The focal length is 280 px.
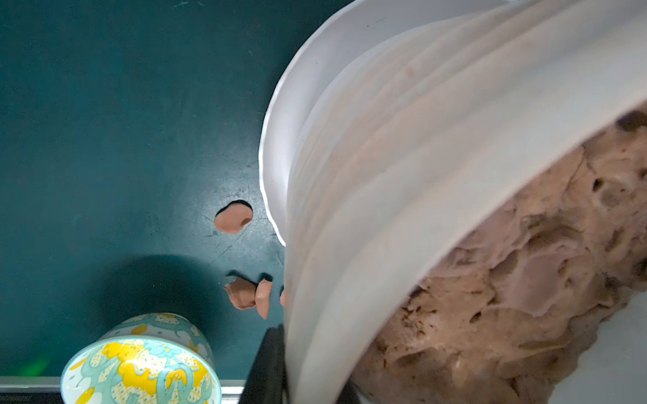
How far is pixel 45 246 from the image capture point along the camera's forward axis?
222 mm

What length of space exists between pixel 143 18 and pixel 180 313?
0.763ft

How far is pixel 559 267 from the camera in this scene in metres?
0.137

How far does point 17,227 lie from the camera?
0.696ft

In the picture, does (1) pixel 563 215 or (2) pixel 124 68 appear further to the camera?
(2) pixel 124 68

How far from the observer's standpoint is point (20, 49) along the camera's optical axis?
16.1 centimetres

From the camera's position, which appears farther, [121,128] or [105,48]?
[121,128]

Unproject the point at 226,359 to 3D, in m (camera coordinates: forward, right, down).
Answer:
(0.304, -0.105, 0.156)

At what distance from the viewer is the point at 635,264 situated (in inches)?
5.57

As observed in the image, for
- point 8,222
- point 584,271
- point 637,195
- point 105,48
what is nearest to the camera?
point 637,195

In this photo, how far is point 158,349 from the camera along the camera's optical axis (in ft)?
0.916

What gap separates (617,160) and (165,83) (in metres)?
0.234

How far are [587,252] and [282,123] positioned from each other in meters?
0.171

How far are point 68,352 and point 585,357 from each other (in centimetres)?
41.5

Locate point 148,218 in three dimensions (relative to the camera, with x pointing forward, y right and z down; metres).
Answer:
(0.222, -0.143, 0.012)

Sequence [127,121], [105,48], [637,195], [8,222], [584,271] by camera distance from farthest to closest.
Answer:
[8,222] > [127,121] > [105,48] > [584,271] > [637,195]

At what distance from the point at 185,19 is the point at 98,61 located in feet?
0.209

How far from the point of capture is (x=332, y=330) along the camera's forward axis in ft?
0.220

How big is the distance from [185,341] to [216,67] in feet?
0.647

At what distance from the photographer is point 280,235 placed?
0.219 meters

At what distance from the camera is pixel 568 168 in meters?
0.114

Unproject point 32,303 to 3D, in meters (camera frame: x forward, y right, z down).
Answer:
(0.246, -0.268, 0.087)
